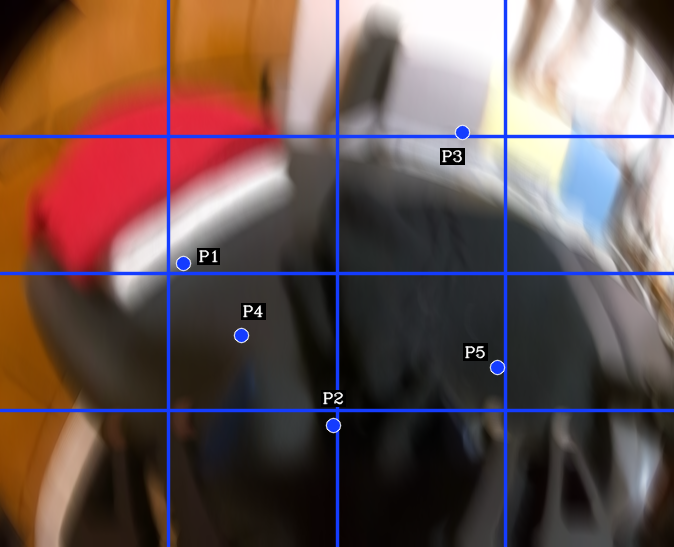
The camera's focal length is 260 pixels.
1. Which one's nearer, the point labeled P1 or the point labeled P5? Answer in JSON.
{"value": "point labeled P5"}
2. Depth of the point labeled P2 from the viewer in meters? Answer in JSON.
{"value_m": 0.121}
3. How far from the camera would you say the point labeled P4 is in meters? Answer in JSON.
{"value_m": 0.157}
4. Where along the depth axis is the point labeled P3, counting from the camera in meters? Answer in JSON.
{"value_m": 0.721}
